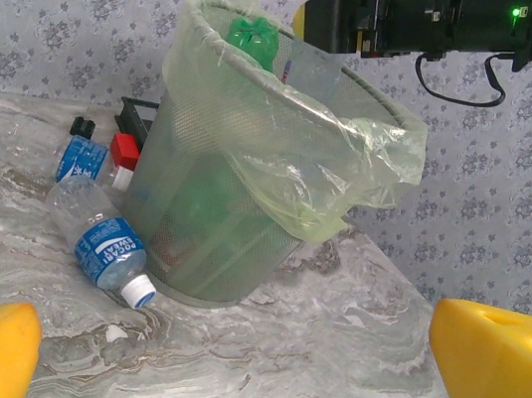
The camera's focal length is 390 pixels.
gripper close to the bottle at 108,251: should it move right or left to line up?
left
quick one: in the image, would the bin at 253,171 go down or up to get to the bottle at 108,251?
down
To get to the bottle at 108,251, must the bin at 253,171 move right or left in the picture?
left
